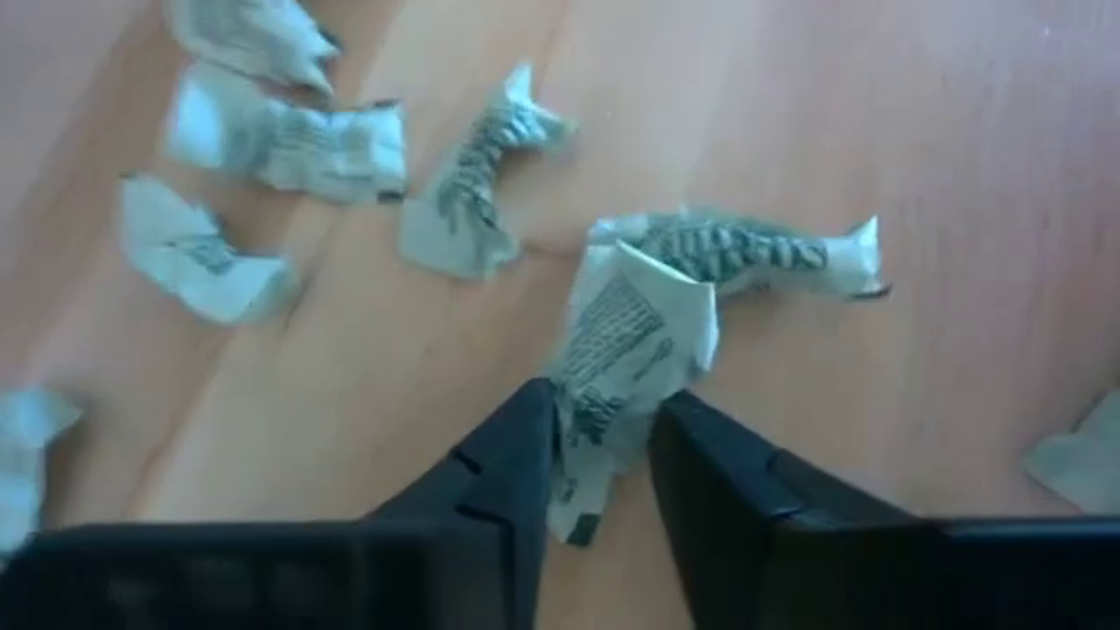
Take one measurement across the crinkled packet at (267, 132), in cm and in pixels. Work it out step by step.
True span ~ 5.1 cm
Endpoints: (171, 113), (403, 159)
Apparent span = sqrt((403 - 171)**2 + (159 - 113)**2) = 237 px
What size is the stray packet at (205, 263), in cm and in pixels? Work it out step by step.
True span ~ 3.9 cm
Endpoints: (122, 210), (277, 310)
Apparent span = sqrt((277 - 122)**2 + (310 - 210)**2) = 184 px
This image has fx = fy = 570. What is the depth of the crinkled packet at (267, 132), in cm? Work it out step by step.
Distance = focal length * true span / apparent span = 570 * 5.1 / 237 = 12.3 cm
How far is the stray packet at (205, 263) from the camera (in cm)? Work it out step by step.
Distance = focal length * true span / apparent span = 570 * 3.9 / 184 = 12.1 cm
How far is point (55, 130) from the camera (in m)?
0.149
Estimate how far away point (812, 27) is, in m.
0.137
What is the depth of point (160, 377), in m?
0.123
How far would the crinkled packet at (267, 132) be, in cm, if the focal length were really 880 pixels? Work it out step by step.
Distance = focal length * true span / apparent span = 880 * 5.1 / 237 = 18.9 cm
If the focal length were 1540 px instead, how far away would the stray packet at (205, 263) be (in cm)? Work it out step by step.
Distance = focal length * true span / apparent span = 1540 * 3.9 / 184 = 32.6 cm
